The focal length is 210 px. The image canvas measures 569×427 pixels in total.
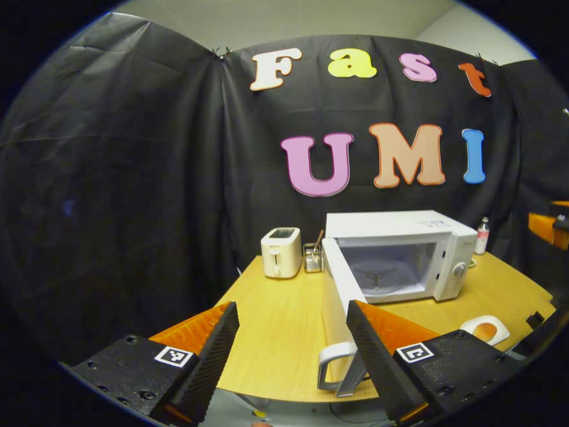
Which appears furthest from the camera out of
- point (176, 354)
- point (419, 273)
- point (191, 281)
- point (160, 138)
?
point (191, 281)

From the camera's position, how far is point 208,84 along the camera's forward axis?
79.3cm

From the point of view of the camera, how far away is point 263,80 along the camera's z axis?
83.3 cm

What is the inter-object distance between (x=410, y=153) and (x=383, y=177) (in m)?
0.175

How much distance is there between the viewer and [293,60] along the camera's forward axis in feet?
2.580

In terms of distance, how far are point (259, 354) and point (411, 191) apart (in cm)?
84.8

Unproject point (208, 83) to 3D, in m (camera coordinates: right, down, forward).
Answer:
(-0.384, -0.727, 0.794)

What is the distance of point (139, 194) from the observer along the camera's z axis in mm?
528

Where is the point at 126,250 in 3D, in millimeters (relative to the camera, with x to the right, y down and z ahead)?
(-457, 120, 468)

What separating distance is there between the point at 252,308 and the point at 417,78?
1.245m

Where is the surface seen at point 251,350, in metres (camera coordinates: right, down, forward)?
(-0.074, 0.339, 0.362)

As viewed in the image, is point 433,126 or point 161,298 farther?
point 433,126

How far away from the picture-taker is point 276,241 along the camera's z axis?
69.9 cm

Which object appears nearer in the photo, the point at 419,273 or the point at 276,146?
the point at 419,273

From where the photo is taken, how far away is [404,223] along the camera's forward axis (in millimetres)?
493

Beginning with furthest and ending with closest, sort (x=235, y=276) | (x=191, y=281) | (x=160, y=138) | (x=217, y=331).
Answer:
(x=235, y=276), (x=191, y=281), (x=160, y=138), (x=217, y=331)

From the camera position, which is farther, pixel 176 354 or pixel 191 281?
pixel 191 281

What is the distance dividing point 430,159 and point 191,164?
997mm

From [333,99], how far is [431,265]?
32.61 inches

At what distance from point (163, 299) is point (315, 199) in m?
0.748

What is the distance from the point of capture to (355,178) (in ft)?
2.711

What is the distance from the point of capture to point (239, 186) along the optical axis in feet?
3.124

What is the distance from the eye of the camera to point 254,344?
38.1 cm
